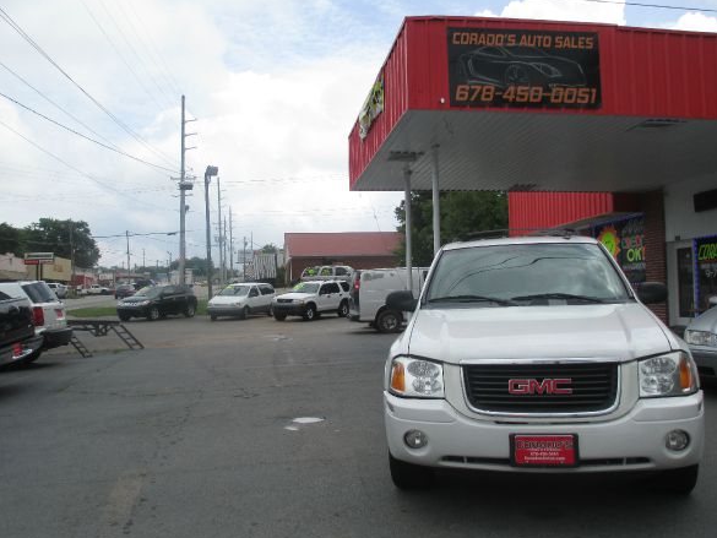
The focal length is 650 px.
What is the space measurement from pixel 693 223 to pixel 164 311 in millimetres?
22401

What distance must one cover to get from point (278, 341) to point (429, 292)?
1258 cm

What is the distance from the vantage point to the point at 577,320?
423 centimetres

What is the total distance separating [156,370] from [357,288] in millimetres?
8836

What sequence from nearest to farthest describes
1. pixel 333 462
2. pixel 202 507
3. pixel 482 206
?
pixel 202 507, pixel 333 462, pixel 482 206

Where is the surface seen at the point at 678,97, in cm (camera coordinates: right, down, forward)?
(484, -260, 989)

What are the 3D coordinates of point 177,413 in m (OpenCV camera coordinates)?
(-2.18, 1.74, 7.77)

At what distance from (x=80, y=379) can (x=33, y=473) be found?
616cm

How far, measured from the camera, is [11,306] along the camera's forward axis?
966 centimetres

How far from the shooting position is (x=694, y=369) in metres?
3.91

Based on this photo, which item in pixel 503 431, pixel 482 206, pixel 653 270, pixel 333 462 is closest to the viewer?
pixel 503 431

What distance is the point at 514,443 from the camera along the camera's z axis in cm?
367

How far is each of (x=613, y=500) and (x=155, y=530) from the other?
2.97m

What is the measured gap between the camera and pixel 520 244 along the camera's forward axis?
5711mm

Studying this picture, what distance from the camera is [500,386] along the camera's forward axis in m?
3.78

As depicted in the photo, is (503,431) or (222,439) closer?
(503,431)

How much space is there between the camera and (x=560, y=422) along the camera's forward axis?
12.0 feet

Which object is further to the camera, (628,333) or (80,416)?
(80,416)

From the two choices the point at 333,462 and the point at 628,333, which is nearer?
the point at 628,333

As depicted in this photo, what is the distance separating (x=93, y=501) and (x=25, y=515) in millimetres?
441

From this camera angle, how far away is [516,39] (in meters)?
9.54

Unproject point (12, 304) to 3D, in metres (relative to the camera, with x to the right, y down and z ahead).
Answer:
(-5.20, 0.54, 9.73)

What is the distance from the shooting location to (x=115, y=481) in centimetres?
511
